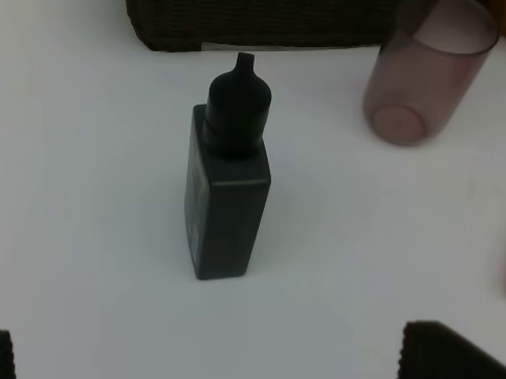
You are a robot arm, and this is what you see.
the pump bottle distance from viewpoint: 33 centimeters
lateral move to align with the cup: right 16 centimeters
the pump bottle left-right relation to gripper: right
